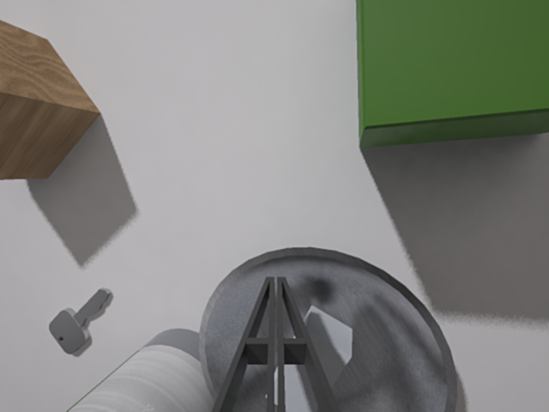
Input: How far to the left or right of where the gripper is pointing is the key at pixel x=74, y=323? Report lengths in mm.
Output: left 122
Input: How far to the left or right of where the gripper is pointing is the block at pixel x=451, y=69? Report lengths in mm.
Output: right 31
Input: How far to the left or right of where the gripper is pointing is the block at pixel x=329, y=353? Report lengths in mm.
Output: right 20
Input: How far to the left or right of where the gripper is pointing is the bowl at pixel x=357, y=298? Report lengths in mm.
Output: right 34
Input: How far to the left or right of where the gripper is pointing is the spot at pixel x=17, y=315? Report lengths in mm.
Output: left 173
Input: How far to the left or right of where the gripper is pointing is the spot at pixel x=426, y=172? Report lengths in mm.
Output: right 58
